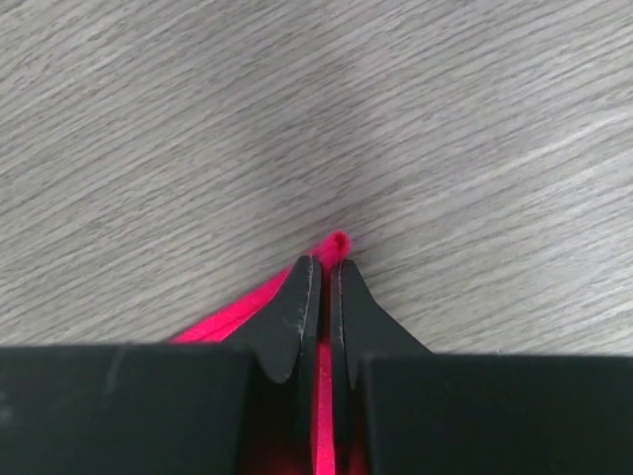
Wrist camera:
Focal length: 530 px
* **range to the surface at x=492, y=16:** 13 cm.
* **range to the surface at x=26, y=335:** 17 cm.
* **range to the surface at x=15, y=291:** 17 cm.
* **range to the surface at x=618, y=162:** 14 cm.
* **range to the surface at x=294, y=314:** 10 cm.
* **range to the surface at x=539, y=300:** 15 cm.
